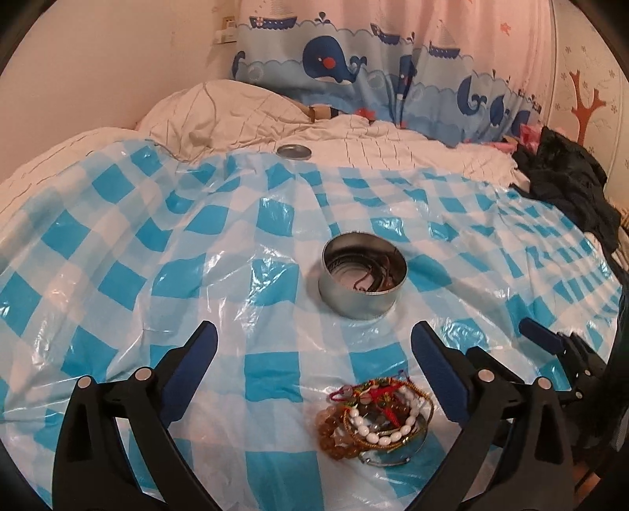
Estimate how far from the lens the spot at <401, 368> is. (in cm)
21.1
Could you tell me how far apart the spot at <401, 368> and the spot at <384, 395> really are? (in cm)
4.4
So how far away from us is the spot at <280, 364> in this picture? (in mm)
210
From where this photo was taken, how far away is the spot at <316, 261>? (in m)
0.317
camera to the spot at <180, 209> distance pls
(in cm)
38.9
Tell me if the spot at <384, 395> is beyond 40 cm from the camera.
no
